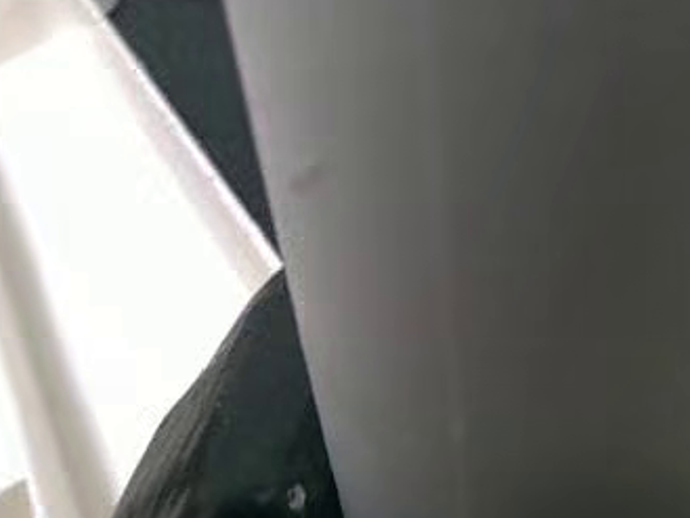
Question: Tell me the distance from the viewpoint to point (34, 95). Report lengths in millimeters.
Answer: Around 286 millimeters.

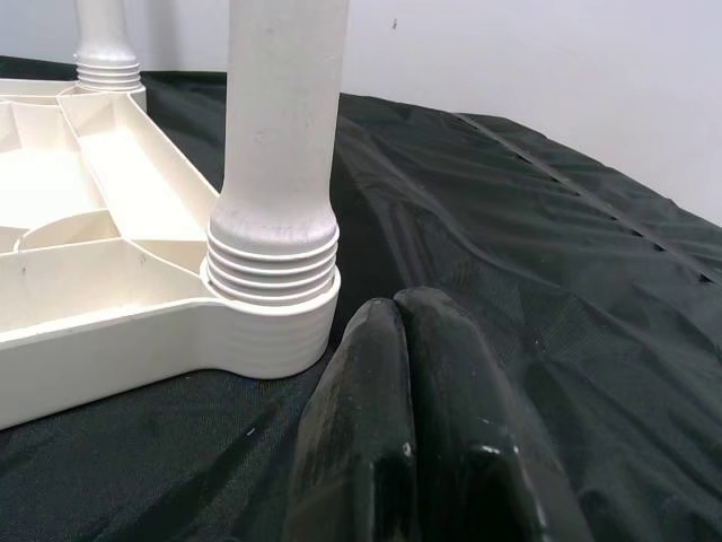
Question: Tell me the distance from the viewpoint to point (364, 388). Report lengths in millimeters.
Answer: Around 62 millimeters.

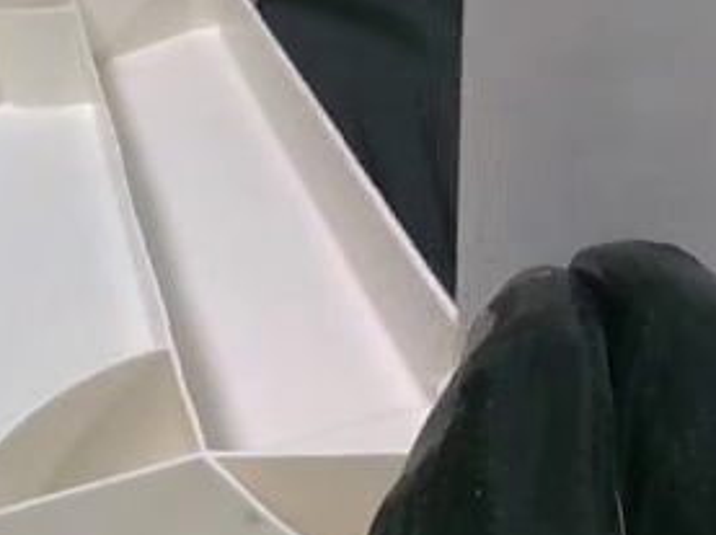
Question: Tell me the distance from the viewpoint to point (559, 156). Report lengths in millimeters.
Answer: Around 106 millimeters.

